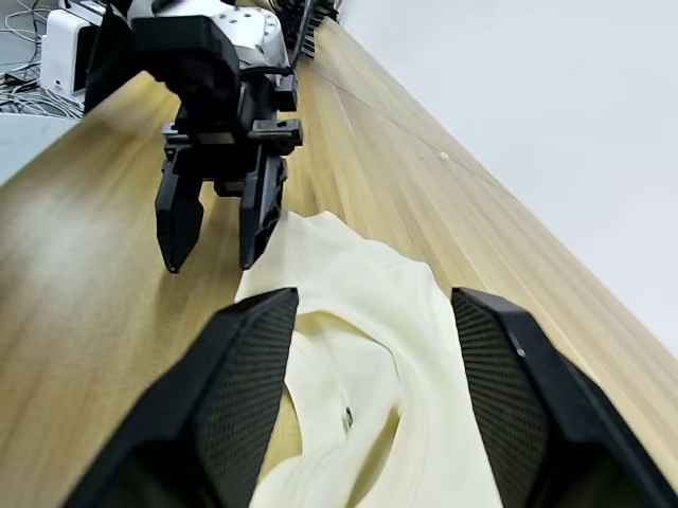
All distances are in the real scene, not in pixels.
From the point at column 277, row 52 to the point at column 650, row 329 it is 68 cm.
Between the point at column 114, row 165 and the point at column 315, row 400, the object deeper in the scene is the point at column 114, row 165.
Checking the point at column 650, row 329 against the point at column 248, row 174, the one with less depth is the point at column 248, row 174.
